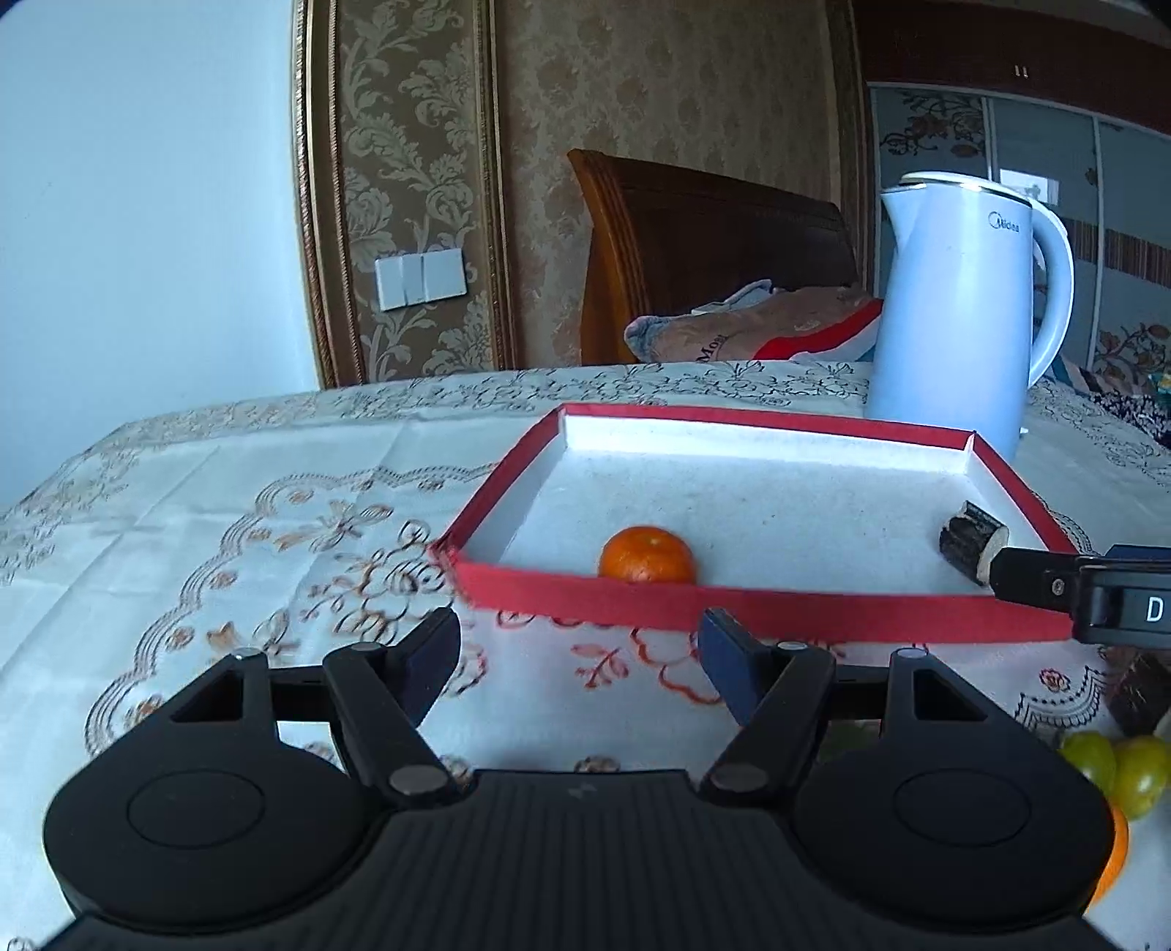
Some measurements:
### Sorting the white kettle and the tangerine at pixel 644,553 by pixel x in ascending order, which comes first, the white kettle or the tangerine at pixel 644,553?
the tangerine

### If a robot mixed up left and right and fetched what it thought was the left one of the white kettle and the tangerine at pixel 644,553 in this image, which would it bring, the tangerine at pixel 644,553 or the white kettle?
the white kettle

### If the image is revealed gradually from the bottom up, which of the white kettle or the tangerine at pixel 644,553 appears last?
the white kettle

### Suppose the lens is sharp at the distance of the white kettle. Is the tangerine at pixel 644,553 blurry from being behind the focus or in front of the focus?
in front of the focus

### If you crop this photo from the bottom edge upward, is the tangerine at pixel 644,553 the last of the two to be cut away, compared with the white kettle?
no

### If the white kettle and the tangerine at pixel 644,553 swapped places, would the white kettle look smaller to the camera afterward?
no

